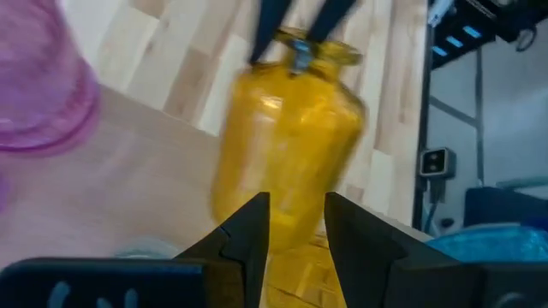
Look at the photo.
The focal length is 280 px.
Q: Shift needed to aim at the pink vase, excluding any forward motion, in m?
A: 0.096 left; 0.045 up
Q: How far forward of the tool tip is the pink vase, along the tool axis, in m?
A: 0.010
